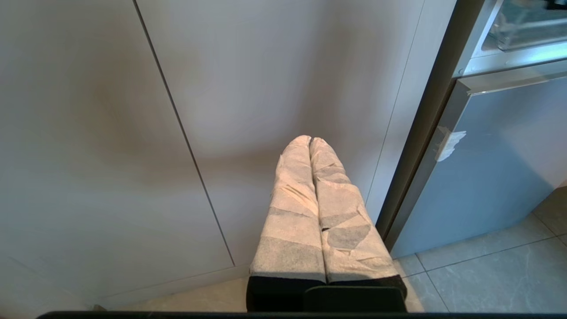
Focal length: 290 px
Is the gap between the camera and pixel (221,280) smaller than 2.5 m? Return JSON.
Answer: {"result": true}
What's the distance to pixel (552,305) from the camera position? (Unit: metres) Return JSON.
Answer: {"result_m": 1.009}
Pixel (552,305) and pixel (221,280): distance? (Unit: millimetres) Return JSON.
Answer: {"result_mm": 1176}
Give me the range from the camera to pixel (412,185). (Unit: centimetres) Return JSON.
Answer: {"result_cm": 82.0}
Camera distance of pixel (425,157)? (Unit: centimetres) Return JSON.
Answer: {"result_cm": 73.4}
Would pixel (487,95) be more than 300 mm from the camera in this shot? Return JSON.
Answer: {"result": true}
